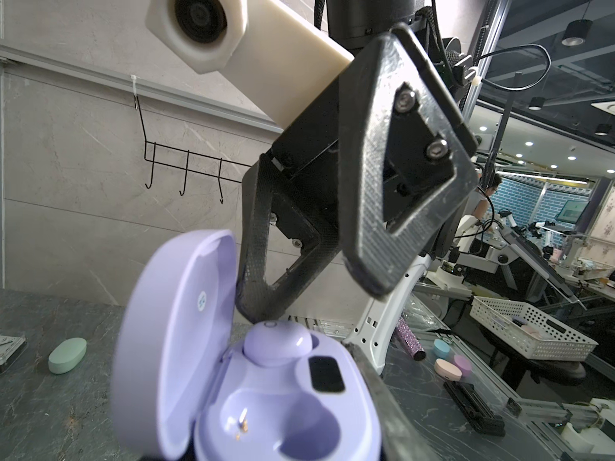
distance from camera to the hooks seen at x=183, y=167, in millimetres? 589 millimetres.
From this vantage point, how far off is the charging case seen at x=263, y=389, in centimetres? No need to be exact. 7 centimetres.
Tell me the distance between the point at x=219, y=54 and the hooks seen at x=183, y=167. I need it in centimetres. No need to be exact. 55 centimetres.
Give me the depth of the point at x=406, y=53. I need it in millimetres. 97 millimetres.
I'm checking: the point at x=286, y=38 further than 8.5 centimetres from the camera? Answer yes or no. Yes.
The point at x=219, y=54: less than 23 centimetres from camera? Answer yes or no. Yes.
